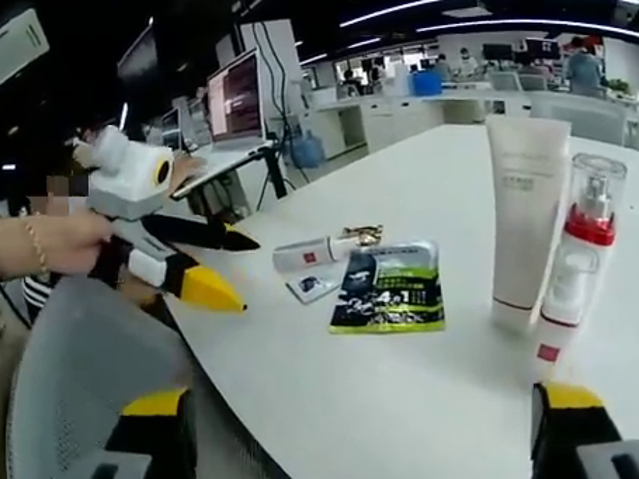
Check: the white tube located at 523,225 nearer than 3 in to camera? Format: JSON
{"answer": false}
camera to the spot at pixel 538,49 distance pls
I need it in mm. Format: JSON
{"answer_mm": 2907}
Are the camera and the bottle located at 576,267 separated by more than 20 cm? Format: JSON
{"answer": false}
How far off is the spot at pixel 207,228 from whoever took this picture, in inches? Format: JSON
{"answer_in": 12}
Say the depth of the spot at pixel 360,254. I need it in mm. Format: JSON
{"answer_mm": 401}
